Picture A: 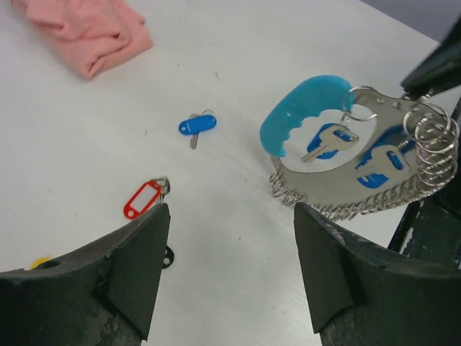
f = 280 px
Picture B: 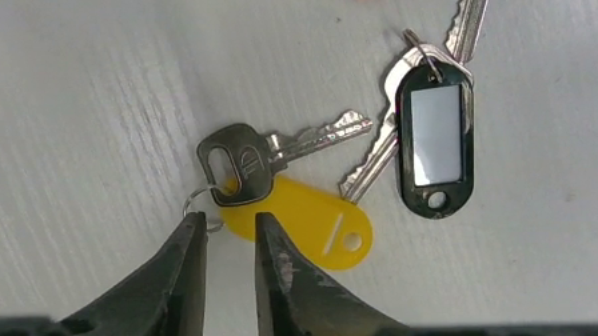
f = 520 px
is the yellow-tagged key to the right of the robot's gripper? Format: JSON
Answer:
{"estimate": true}
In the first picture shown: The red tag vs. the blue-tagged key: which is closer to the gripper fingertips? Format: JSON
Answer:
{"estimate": "red tag"}
